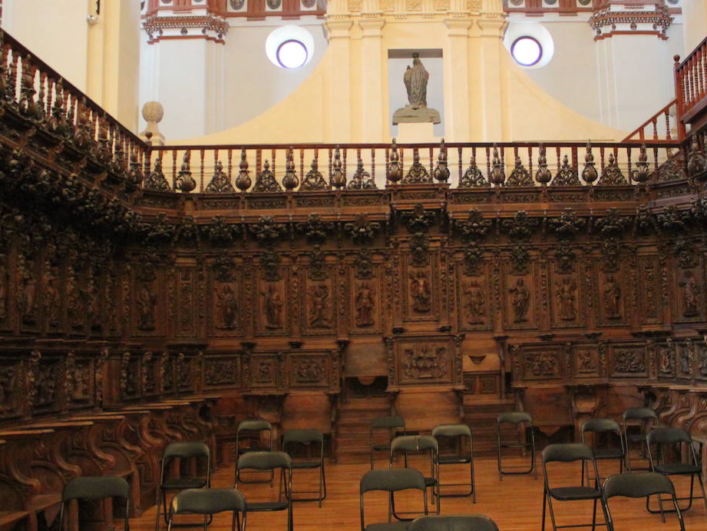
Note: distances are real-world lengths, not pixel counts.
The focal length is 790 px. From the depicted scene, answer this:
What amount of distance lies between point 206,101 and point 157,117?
276 inches

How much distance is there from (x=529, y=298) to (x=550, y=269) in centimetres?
64

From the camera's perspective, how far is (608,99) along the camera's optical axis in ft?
71.7

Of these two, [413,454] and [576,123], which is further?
[576,123]

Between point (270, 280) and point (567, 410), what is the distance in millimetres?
5356

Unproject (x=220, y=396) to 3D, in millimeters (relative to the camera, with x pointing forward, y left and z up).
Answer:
(11829, 1942, -1922)

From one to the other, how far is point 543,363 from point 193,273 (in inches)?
236

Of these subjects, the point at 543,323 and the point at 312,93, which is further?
the point at 312,93

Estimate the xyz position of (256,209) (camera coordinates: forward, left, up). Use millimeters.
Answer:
(13559, 1629, 941)

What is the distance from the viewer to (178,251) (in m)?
13.6

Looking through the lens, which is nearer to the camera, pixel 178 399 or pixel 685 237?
pixel 178 399

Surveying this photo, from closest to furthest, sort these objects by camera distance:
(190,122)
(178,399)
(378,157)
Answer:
(178,399) < (378,157) < (190,122)

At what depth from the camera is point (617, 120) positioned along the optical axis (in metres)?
21.5

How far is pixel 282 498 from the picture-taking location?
28.3 ft

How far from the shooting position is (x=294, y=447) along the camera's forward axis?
12.2 m

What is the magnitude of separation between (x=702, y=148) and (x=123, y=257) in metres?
9.58

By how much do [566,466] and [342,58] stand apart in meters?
9.54

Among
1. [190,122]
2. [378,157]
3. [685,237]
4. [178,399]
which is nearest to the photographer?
[178,399]

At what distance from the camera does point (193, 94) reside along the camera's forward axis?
22.1 metres

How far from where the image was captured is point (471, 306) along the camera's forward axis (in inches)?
526

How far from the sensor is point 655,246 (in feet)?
43.2

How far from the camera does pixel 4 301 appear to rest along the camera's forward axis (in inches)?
362

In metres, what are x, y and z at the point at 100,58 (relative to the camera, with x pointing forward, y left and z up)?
(14.44, 4.42, 3.64)
